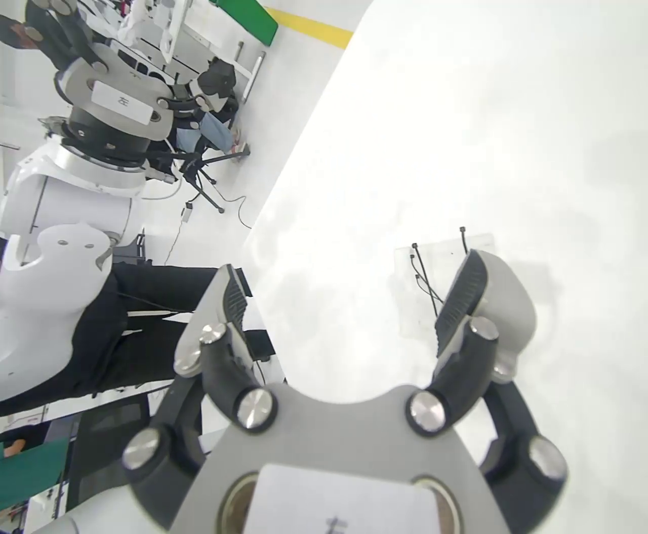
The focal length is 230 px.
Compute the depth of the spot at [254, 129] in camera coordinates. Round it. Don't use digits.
Two hundred seven centimetres
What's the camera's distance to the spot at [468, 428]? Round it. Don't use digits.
Twenty-one centimetres
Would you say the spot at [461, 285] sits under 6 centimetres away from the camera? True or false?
False
